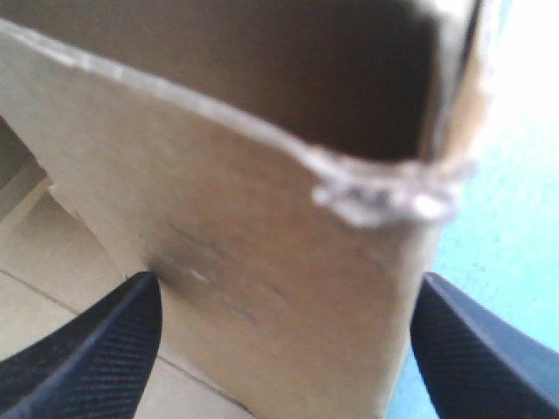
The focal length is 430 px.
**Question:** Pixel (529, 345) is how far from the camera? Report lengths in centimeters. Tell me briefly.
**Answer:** I'd estimate 8.3 centimetres.

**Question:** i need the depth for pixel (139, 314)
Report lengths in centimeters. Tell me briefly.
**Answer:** The depth is 10.5 centimetres.

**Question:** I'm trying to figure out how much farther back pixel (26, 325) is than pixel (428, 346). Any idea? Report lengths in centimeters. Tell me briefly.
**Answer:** That's about 14.3 centimetres.

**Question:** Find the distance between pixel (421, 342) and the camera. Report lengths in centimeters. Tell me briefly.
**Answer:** The depth is 11.3 centimetres.

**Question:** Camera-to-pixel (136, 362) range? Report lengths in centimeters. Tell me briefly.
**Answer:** About 10.5 centimetres from the camera.

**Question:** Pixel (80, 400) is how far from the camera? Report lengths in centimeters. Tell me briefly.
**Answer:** It's about 7.8 centimetres away.

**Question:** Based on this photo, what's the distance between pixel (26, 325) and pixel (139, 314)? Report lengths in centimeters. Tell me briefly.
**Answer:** About 18.9 centimetres, straight-line.

